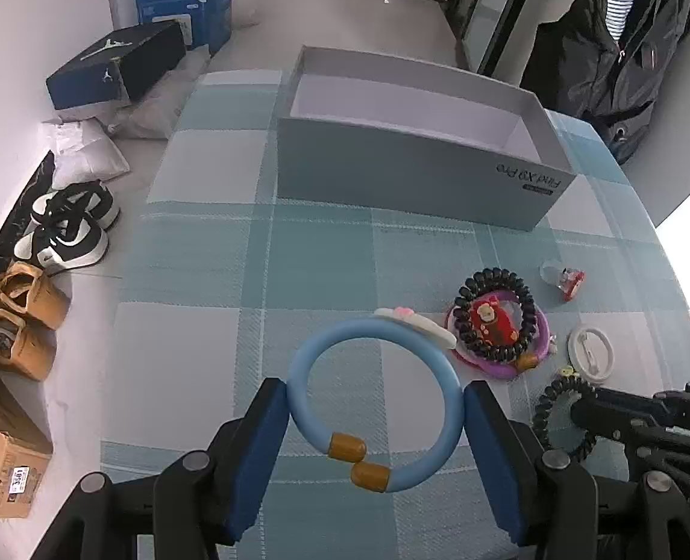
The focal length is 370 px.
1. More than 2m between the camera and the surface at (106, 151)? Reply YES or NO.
NO
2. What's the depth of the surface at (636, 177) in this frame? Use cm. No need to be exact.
Its depth is about 46cm.
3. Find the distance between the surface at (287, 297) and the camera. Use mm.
Roughly 195mm from the viewpoint.
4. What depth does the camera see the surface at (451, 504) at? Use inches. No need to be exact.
Estimated at 6in.
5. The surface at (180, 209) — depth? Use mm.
215mm from the camera.
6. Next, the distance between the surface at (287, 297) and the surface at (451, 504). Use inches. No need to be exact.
roughly 5in
